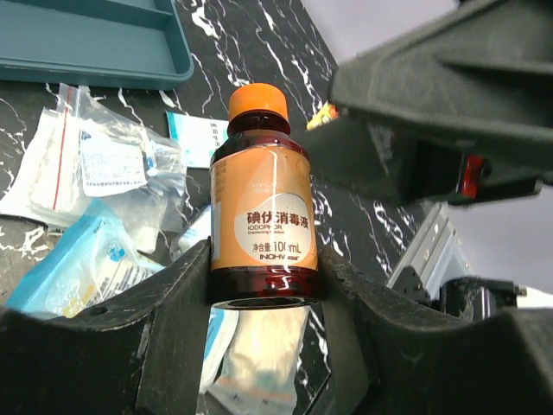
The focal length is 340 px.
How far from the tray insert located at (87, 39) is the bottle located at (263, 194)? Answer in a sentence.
It comes to 28.3 cm.
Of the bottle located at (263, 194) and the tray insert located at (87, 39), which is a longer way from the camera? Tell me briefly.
The tray insert, I'd say.
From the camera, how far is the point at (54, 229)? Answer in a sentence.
It's roughly 24.5 cm from the lens.
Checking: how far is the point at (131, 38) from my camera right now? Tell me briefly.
About 33.1 cm.
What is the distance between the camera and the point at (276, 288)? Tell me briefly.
11.2 cm from the camera.
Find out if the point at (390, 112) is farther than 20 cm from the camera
no
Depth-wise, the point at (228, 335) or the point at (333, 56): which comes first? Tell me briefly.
Going with the point at (228, 335).
